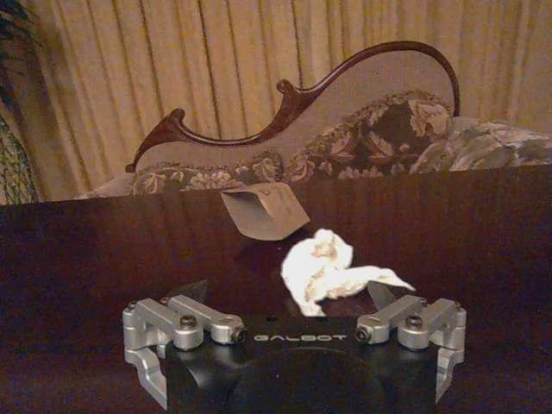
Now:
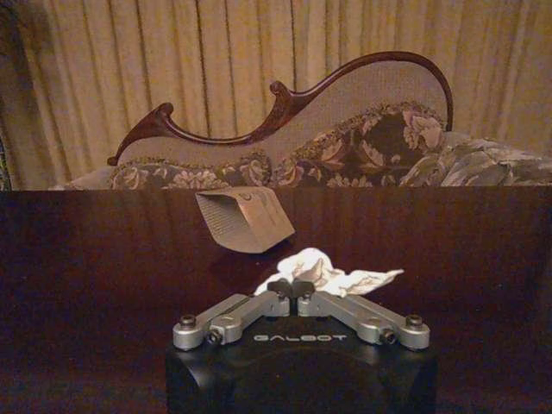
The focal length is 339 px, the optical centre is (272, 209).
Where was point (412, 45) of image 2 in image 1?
[415, 33]
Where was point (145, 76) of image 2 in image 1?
[155, 84]
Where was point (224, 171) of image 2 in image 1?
[238, 170]
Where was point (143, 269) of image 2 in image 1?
[182, 259]
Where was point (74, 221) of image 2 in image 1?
[114, 223]
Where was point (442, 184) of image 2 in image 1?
[451, 168]
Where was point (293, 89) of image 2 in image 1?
[300, 86]
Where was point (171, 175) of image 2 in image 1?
[187, 178]
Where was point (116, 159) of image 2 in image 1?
[134, 165]
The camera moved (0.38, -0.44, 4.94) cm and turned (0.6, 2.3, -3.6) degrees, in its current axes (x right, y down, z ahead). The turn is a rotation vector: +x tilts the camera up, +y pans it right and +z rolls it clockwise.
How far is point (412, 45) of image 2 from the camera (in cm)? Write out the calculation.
Same point in image 1: (415, 33)
Lens distortion: small
Corrected for the turn = (415, 33) rotated by (-0.6, -2.3, 3.6) degrees = (409, 49)
Parallax in y = 49 − 45 = 4 px, too small to triangulate
Estimated depth ≈ 195.9 cm
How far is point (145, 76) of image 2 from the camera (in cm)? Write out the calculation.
Same point in image 1: (155, 84)
Lens distortion: small
Corrected for the turn = (155, 84) rotated by (-0.6, -2.3, 3.6) degrees = (148, 79)
Parallax in x = 148 − 145 = 3 px, too small to triangulate
Estimated depth ≈ 212.5 cm
